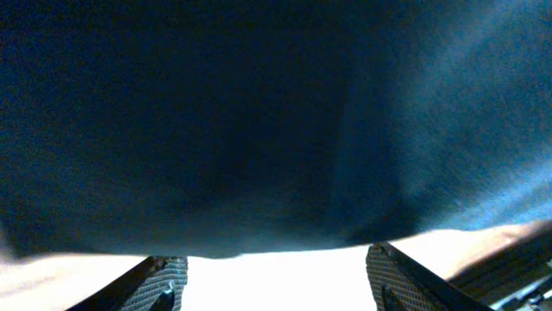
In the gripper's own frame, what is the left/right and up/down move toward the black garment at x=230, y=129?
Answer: 13 millimetres to the left and 43 millimetres up
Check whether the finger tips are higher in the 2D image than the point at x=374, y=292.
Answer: yep
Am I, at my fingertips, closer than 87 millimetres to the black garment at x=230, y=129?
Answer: yep
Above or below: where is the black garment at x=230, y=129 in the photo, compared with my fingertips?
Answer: above
